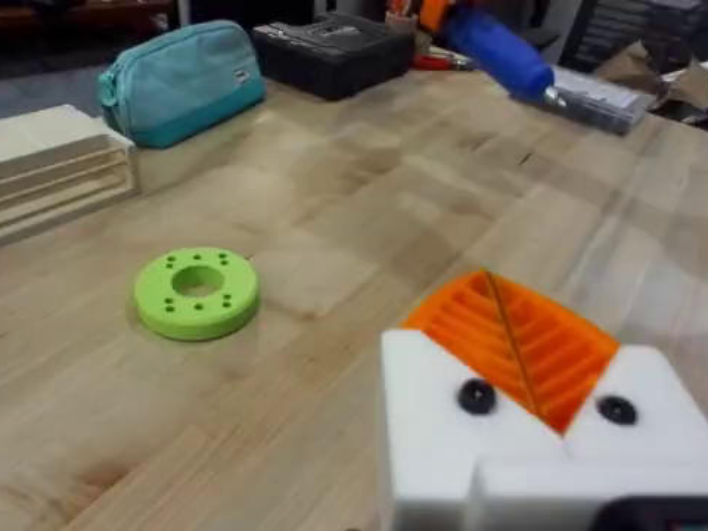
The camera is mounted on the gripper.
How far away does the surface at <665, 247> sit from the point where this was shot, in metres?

about 0.55 metres

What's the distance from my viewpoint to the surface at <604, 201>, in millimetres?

about 613 millimetres

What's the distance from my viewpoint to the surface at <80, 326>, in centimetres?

about 37 centimetres

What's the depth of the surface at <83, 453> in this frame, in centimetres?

about 30 centimetres

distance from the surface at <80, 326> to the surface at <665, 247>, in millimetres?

about 542 millimetres

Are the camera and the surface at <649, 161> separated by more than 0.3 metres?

yes

